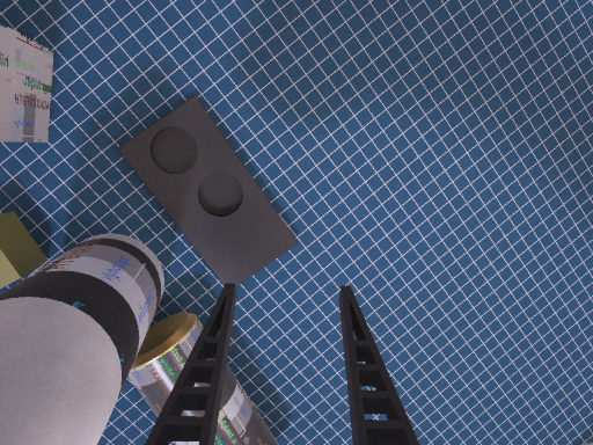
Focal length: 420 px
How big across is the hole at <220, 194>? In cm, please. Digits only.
2.9

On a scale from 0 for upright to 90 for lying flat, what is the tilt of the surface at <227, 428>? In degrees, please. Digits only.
61

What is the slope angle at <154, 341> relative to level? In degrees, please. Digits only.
89

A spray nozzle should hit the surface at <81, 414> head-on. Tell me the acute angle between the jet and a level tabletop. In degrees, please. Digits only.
27

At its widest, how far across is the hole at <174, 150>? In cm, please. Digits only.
2.9

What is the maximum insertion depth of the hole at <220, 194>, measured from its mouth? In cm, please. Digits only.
0.9

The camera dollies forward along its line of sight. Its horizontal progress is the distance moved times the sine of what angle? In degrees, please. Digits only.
14

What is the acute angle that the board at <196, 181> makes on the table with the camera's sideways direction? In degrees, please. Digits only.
56

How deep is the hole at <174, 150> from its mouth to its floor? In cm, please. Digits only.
0.7

